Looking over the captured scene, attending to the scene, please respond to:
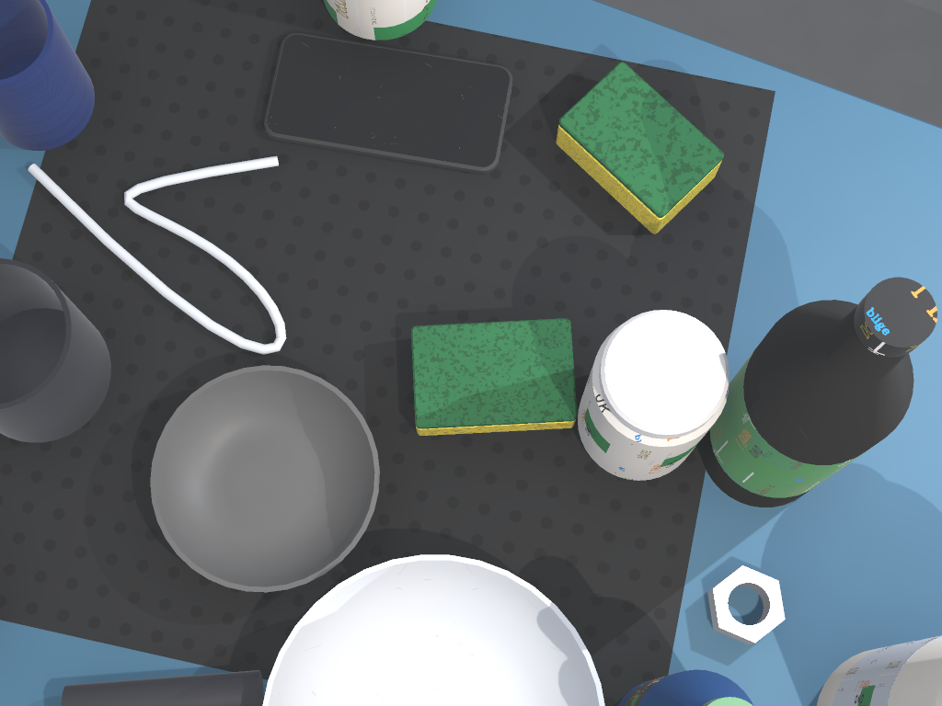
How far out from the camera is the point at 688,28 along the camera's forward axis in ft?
5.90

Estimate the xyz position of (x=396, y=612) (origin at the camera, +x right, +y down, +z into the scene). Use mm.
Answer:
(-43, 149, 875)

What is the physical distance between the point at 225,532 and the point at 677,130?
363 millimetres

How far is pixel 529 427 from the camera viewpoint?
908mm

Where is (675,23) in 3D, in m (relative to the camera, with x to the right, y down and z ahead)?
(0.241, -0.389, 1.801)

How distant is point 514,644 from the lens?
2.869 feet

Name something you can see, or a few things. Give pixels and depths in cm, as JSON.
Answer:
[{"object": "sponge", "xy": [493, 377], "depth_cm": 89.9}]

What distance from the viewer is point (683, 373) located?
2.585ft

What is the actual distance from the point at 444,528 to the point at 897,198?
351 mm

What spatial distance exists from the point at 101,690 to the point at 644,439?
33.8cm

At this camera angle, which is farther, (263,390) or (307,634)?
(263,390)

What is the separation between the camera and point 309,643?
2.794 ft

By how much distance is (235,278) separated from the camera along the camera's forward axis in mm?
943

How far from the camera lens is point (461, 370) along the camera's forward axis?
2.953 feet

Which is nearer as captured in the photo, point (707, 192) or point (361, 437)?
point (361, 437)

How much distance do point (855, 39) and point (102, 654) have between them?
1.25m

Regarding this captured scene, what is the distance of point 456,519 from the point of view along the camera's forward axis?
907 millimetres

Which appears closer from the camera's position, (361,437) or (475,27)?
(361,437)
